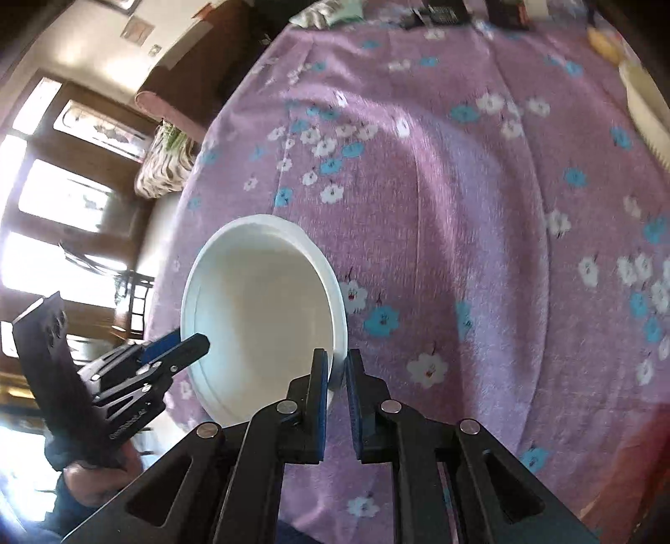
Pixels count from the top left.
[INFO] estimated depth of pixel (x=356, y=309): 178 millimetres.
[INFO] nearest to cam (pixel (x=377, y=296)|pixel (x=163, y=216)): Pixel (x=377, y=296).
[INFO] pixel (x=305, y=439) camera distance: 69 millimetres.
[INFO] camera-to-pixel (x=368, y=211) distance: 187 millimetres.
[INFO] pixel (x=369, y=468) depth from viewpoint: 149 millimetres.
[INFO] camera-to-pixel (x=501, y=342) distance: 125 millimetres.
